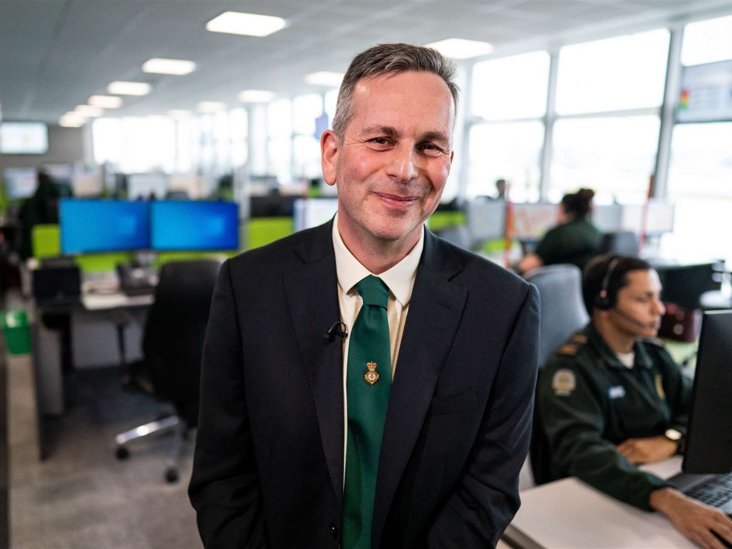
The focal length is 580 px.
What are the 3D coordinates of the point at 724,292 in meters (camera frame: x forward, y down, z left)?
(3.90, 0.12, -2.42)

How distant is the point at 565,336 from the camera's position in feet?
6.98

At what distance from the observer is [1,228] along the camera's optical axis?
21.0 feet

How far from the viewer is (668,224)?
4.99 metres

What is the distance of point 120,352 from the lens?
2941mm

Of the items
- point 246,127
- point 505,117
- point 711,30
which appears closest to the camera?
point 711,30

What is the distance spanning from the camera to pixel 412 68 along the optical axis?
897 millimetres

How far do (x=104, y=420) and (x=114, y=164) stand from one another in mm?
7679

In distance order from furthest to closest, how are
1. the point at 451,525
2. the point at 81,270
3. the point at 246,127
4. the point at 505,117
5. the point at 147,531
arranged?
the point at 246,127 > the point at 505,117 > the point at 81,270 > the point at 147,531 > the point at 451,525

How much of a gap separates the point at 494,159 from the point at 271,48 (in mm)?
3365

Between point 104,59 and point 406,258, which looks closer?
point 406,258

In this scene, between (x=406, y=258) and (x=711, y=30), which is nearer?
(x=406, y=258)

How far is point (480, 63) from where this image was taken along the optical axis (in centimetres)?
784

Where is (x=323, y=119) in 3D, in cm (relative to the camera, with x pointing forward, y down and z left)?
(350, -93, 26)

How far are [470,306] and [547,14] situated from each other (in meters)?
4.92

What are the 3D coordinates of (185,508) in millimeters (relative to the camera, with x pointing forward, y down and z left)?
(2572, 1033, 795)

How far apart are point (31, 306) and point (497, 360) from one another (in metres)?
3.17

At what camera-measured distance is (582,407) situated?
5.06 ft

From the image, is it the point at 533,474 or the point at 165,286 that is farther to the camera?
the point at 165,286

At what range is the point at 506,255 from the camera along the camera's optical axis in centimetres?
399

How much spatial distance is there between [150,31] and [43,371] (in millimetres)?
3740

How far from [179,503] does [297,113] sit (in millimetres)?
10214

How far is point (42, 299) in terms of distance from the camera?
3.11m
